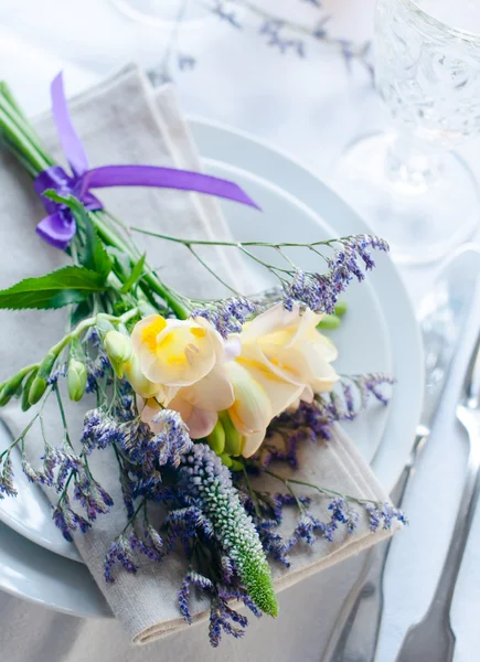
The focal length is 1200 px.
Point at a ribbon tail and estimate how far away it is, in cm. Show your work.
Location: (163, 181)
Endpoints: (84, 174), (256, 203)
Size in the image = √((256 - 84)² + (203 - 174)²) = 174 px
Actual size ≈ 8.8 cm
Distance = focal length × actual size / size in the image = 1200 × 8.8 / 174 = 60.7 cm
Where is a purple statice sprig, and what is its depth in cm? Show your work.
Location: (289, 274)
Endpoints: (190, 302), (386, 249)
Size in the image = √((386 - 190)² + (302 - 249)²) = 203 px
Actual size ≈ 8.4 cm
Distance = focal length × actual size / size in the image = 1200 × 8.4 / 203 = 49.7 cm
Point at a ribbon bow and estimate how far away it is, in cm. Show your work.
Location: (105, 178)
Endpoints: (41, 173), (257, 206)
Size in the image = √((257 - 41)² + (206 - 173)²) = 219 px
Actual size ≈ 11.0 cm
Distance = focal length × actual size / size in the image = 1200 × 11.0 / 219 = 60.3 cm
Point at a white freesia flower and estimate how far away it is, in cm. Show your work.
Location: (277, 370)
Endpoints: (242, 454), (310, 310)
Size in the image = √((310 - 242)² + (454 - 310)²) = 159 px
Actual size ≈ 6.8 cm
Distance = focal length × actual size / size in the image = 1200 × 6.8 / 159 = 51.3 cm
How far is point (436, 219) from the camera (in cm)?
72.5
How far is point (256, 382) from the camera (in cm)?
50.4
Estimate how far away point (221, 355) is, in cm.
48.3
